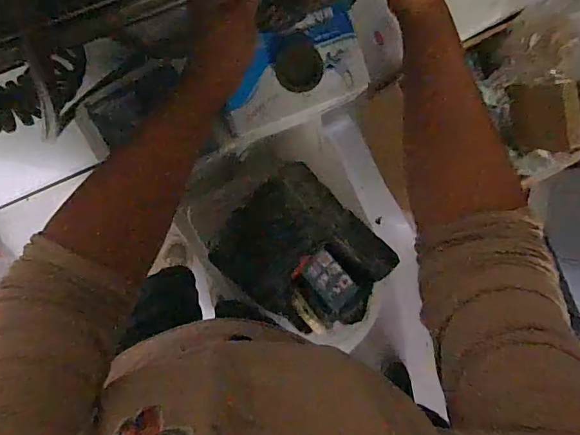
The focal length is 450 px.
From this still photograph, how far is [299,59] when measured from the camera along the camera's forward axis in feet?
1.885

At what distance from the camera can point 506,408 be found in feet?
0.928

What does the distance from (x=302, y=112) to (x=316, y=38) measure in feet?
0.306

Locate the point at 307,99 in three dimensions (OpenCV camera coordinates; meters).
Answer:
(0.023, -0.157, 0.595)

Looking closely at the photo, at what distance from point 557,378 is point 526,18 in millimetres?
632

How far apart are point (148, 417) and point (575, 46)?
2.562 ft

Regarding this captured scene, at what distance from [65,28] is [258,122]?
336 millimetres

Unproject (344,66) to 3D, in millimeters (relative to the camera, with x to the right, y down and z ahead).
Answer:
(72, -198, 590)

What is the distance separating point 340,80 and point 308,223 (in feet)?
1.043

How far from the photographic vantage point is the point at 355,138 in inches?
37.29

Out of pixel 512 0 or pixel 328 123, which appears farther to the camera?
pixel 328 123

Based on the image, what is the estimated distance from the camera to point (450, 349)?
0.317 metres

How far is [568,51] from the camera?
0.695 metres

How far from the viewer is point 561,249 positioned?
94.5cm

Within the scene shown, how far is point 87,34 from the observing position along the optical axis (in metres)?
0.283

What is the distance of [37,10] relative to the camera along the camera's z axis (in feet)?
0.838

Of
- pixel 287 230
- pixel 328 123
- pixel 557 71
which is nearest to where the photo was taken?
pixel 557 71

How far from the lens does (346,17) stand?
0.574 meters

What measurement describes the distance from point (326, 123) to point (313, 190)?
190 mm

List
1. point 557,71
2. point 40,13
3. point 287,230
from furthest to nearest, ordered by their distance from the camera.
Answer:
point 287,230 → point 557,71 → point 40,13

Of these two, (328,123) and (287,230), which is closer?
(287,230)

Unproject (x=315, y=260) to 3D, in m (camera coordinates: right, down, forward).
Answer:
(0.049, 0.082, 0.853)

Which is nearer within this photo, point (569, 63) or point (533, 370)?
point (533, 370)
